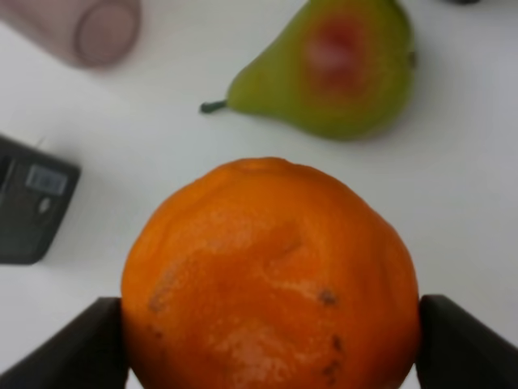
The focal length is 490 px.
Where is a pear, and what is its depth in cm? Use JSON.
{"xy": [334, 66], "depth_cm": 20.8}
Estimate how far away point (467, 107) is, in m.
0.257
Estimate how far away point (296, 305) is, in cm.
9.2
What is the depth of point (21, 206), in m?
0.256
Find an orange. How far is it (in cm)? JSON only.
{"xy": [270, 275], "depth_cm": 9.5}
